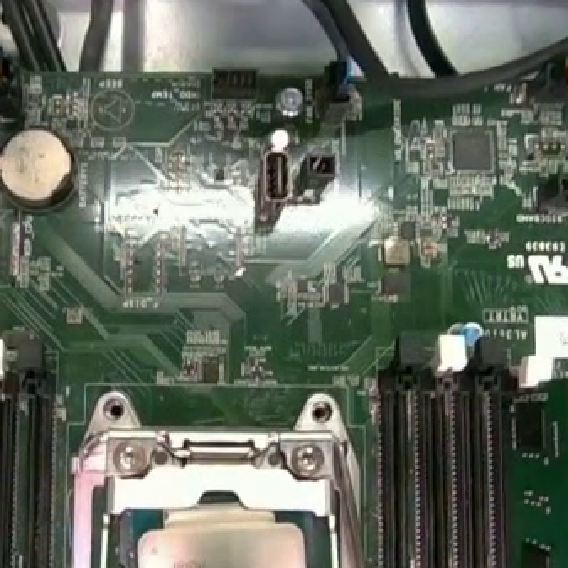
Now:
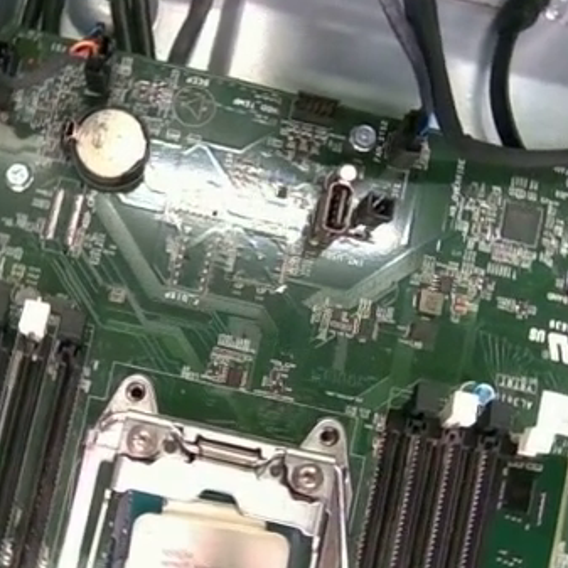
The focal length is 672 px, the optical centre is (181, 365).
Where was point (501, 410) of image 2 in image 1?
[494, 346]
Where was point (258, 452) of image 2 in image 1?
[251, 443]
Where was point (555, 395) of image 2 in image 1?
[548, 318]
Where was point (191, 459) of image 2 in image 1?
[183, 464]
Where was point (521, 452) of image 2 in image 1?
[523, 385]
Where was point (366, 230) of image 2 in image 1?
[315, 193]
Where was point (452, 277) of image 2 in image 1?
[413, 221]
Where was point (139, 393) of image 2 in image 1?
[117, 410]
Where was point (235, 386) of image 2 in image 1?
[213, 382]
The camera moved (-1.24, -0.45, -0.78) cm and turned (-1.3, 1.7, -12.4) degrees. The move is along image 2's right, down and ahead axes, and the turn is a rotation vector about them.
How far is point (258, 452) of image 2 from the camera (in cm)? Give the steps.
Same point in image 1: (251, 443)
Lens distortion: small
Corrected for the turn = (251, 443) rotated by (1.3, -1.7, 12.4) degrees = (214, 439)
Parallax in x = 214 - 258 = -44 px
Pixels from centre = 214 - 181 = 33 px
Depth = (focal length * move right - pixels from centre * move ahead) / parallax = (672 * (-1.24) - 33 * (-0.78)) / (-44) = (-833.28 - (-25.74)) / (-44) = -807.54 / (-44) = 18.4 cm
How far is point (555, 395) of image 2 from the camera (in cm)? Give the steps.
Same point in image 1: (548, 318)
Lens distortion: small
Corrected for the turn = (548, 318) rotated by (1.3, -1.7, 12.4) degrees = (526, 380)
Parallax in x = 526 - 555 = -29 px
Pixels from centre = 526 - 181 = 345 px
Depth = (focal length * move right - pixels from centre * move ahead) / parallax = (672 * (-1.24) - 345 * (-0.78)) / (-29) = (-833.28 - (-269.1)) / (-29) = -564.18 / (-29) = 19.5 cm
